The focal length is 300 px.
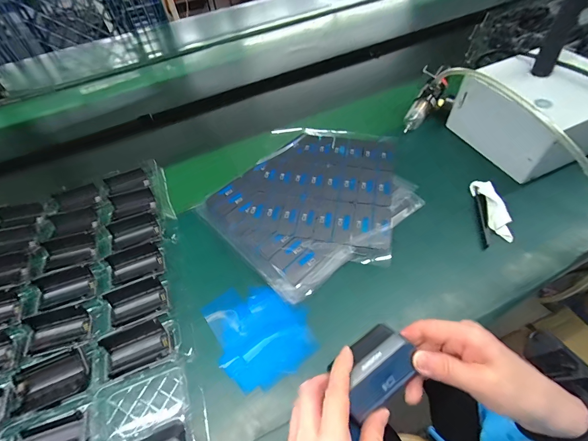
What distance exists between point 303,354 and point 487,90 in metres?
0.456

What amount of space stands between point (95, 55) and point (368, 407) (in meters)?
1.592

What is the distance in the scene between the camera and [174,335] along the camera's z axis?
0.363 metres

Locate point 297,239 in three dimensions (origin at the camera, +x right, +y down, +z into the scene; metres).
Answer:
(0.005, 0.026, 0.423)

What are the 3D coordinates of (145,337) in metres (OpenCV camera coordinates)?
(-0.180, 0.141, 0.366)

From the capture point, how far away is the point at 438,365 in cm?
24.9

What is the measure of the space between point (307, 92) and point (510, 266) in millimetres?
1374

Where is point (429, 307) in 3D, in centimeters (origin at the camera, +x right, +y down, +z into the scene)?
(16.4, 10.6, 36.8)

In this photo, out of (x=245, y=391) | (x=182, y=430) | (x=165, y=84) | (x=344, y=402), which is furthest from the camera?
(x=165, y=84)

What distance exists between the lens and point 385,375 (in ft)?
0.834

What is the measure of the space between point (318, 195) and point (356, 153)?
0.116 meters

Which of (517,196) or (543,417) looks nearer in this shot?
(543,417)

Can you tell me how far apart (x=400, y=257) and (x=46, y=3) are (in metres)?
1.592

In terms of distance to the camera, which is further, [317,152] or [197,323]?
[317,152]

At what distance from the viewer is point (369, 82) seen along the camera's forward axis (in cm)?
128.2

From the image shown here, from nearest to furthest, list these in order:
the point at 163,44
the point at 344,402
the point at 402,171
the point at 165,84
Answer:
the point at 344,402
the point at 402,171
the point at 163,44
the point at 165,84

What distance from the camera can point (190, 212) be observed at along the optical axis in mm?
481

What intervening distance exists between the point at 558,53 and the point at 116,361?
795 mm

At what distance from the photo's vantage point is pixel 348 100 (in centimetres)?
143.9

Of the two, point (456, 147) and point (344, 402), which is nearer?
point (344, 402)

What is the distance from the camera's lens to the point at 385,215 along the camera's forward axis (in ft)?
1.427

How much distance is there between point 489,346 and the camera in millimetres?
244

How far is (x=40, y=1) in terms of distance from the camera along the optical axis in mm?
1149
